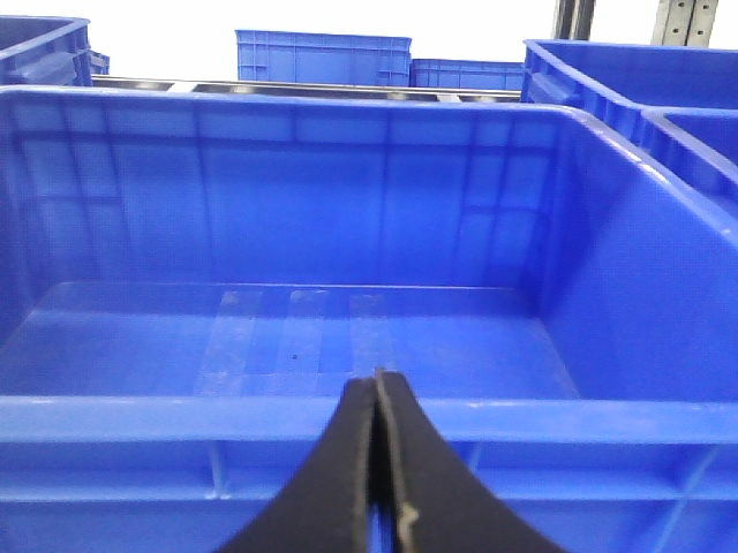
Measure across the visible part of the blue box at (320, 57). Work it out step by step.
Actual size ≈ 34.9 cm
Opposite edges: (238, 54), (409, 62)
Size in pixels = √((409 - 238)² + (62 - 54)²) = 171 px
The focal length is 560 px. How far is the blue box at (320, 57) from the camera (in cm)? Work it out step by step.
Distance from the camera = focal length · actual size / size in pixels = 560 · 34.9 / 171 = 114.3 cm
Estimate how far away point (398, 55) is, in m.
1.160
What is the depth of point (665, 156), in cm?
36.9
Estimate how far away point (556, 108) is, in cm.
40.5
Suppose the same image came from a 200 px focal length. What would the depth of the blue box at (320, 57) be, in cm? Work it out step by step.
Distance from the camera = focal length · actual size / size in pixels = 200 · 34.9 / 171 = 40.8 cm
